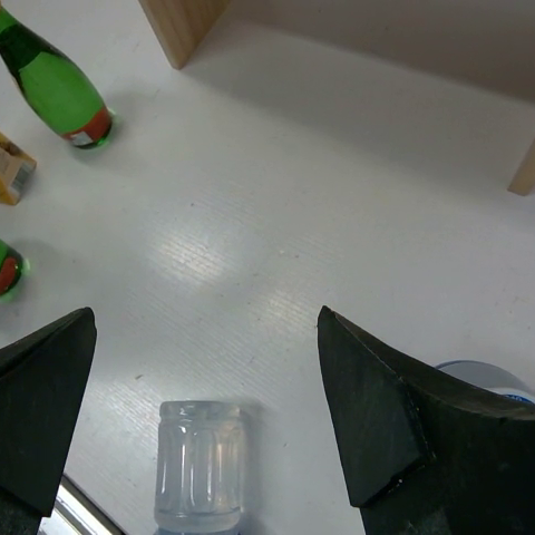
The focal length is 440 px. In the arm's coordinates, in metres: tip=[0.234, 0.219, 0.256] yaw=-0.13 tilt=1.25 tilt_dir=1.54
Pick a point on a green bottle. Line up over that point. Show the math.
Green bottle: at (52, 84)
Where the gripper would land: (298, 386)
Error right in the image ≈ -0.212 m
Error up in the image ≈ 0.284 m
Image right, in the arm's axes = (cos(yaw), sin(yaw)) = (cos(-0.13), sin(-0.13)) = (0.992, -0.130)
Image up, in the arm's axes = (-sin(yaw), cos(yaw)) = (0.130, 0.992)
Move = error right × image right + error up × image up = -0.212 × (0.992, -0.130) + 0.284 × (0.130, 0.992) = (-0.173, 0.309) m
Goal = tip + move = (0.234, 0.219) + (-0.173, 0.309) = (0.061, 0.528) m
Length of the move = √((-0.173)² + 0.309²) = 0.354 m
Lined up already (within 0.02 m)? 0.354 ≥ 0.02, so no
